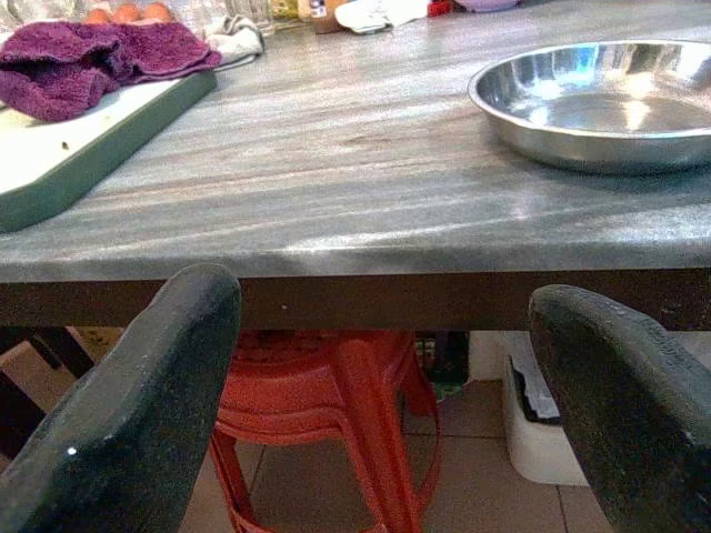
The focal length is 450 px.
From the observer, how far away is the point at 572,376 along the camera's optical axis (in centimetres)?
8.4

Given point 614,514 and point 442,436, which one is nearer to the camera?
point 614,514

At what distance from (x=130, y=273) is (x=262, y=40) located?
441 millimetres

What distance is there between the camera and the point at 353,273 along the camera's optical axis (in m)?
0.213

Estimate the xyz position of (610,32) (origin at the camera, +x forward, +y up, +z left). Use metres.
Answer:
(0.415, 0.216, -0.231)

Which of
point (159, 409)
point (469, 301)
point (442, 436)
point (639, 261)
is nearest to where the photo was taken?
point (159, 409)

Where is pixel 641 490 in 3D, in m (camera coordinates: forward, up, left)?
(0.066, -0.033, -0.041)

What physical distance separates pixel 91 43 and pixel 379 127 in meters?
0.288

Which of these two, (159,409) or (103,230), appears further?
(103,230)

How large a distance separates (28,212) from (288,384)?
11.68 inches

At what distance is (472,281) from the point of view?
0.205 meters

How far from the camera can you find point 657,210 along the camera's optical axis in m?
0.193

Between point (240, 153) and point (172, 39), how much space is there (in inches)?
9.56

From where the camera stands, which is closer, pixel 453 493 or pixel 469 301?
pixel 469 301

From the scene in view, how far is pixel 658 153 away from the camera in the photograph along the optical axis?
19.4cm

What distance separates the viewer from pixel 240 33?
552 millimetres

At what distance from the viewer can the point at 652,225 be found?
0.608 ft

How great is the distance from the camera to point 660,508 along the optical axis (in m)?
0.062

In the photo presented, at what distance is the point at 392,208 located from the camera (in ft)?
0.738

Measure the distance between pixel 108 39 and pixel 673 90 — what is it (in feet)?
1.495

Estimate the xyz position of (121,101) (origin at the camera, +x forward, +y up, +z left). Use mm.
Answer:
(390, 143, 209)

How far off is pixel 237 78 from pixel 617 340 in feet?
1.653

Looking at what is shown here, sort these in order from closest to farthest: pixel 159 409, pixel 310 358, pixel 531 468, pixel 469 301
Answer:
pixel 159 409
pixel 469 301
pixel 310 358
pixel 531 468
